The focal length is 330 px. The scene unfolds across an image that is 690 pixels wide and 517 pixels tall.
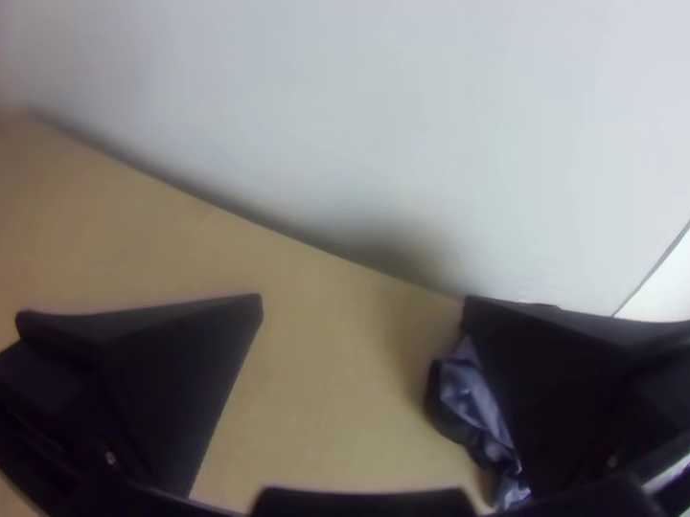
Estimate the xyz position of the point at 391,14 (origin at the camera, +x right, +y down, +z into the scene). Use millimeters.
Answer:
(60, -332, 357)

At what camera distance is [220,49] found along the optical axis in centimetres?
42.9

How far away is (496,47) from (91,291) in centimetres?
61.9

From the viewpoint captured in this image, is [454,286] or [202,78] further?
[454,286]

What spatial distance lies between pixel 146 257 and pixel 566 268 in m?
0.74

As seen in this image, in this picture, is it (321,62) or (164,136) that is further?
(164,136)

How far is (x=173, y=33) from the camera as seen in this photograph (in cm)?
41.5

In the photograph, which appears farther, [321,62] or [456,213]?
[456,213]

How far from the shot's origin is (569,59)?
0.33 metres

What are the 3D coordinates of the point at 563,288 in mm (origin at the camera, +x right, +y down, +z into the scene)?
(471, 79, 601)

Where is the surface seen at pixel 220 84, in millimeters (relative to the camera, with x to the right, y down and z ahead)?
(-215, -285, 471)

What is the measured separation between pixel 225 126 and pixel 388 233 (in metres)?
0.35

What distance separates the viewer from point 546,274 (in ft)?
1.93

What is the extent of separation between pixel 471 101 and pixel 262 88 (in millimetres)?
328

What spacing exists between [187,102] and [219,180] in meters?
0.17

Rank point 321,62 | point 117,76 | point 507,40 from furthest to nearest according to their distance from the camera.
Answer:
point 117,76, point 321,62, point 507,40

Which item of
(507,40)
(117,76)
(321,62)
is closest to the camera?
(507,40)

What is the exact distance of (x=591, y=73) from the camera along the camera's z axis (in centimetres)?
33.0

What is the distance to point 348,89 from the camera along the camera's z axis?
44.5cm

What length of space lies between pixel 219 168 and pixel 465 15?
19.62 inches

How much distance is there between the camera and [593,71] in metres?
0.33

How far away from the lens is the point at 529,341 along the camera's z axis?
6.9 cm

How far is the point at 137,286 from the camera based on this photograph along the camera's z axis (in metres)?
0.34
